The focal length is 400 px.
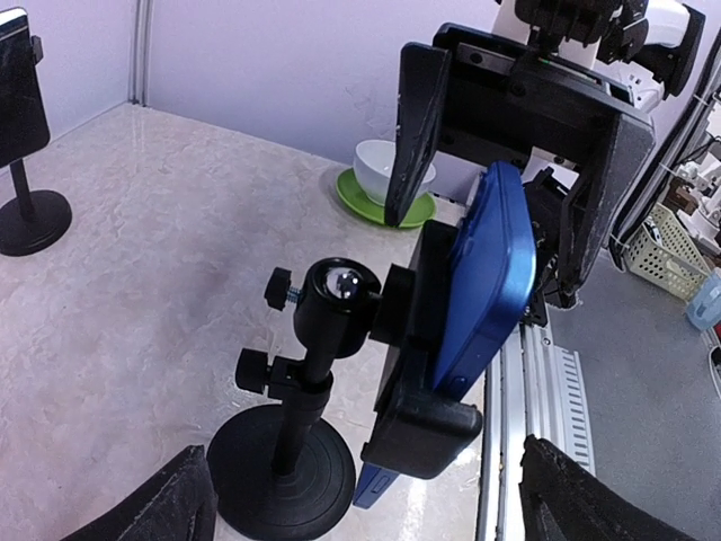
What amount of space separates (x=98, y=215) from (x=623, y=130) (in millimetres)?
507

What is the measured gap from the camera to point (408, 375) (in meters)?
0.095

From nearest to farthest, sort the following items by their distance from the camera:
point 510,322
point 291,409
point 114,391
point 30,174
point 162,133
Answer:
1. point 510,322
2. point 291,409
3. point 114,391
4. point 30,174
5. point 162,133

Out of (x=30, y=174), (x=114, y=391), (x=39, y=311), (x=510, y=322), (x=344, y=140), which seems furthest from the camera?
(x=344, y=140)

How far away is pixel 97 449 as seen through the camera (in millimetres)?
233

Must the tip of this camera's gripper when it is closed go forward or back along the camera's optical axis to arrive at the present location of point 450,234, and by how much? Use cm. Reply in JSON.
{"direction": "forward", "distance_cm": 4.6}

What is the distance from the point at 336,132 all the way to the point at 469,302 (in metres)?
0.655

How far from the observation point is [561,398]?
38.6cm

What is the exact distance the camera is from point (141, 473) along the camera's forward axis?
23.4 centimetres

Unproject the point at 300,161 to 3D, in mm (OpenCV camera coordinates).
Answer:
(-97, -173, 610)

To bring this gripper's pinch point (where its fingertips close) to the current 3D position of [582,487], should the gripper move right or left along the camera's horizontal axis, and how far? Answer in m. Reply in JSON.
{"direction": "right", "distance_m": 0.044}

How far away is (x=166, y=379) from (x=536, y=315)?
0.418 metres

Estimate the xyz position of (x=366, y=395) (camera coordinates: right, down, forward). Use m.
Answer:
(0.004, 0.109, 0.340)

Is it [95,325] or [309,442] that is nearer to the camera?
[309,442]

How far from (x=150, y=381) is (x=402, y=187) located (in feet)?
0.874

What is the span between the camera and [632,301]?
575 millimetres

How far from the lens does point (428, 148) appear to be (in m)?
0.155

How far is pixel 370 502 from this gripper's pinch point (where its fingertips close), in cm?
6.9

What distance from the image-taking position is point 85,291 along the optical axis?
32.9 centimetres

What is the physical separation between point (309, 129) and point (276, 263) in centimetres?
36.6

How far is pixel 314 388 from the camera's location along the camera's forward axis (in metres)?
0.170

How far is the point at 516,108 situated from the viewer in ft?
0.545

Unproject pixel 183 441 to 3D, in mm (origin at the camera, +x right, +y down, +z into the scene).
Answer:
(-136, 129, 263)

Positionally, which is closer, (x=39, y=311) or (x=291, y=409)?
(x=291, y=409)

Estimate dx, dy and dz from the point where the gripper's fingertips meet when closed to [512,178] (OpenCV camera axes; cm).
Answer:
(4.1, -7.7, 1.0)

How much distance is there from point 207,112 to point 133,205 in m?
0.361

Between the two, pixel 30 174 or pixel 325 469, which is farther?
pixel 30 174
